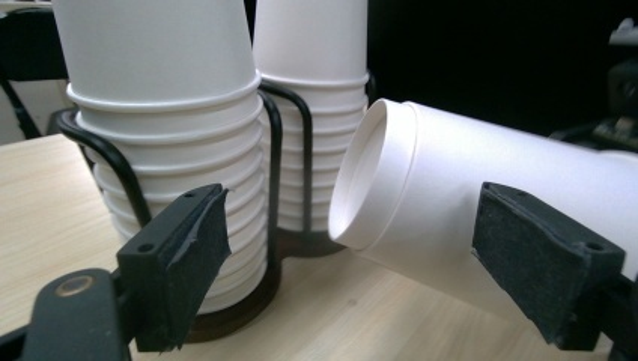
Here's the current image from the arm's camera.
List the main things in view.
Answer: White cups, a black wire holder, a wooden tabletop, black gripper fingers
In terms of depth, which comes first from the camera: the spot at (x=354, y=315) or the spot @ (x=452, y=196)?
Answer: The spot @ (x=452, y=196)
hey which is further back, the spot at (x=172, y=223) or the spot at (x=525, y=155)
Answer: The spot at (x=525, y=155)
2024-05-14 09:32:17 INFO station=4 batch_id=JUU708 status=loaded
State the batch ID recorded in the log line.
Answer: The batch ID is JUU708.
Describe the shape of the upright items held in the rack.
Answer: They are round and tapered, narrowing slightly toward the bottom.
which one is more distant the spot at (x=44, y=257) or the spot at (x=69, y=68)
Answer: The spot at (x=44, y=257)
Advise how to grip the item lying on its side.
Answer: Gently, around its sides, without crushing it
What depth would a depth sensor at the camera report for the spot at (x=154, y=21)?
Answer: 12.1 centimeters
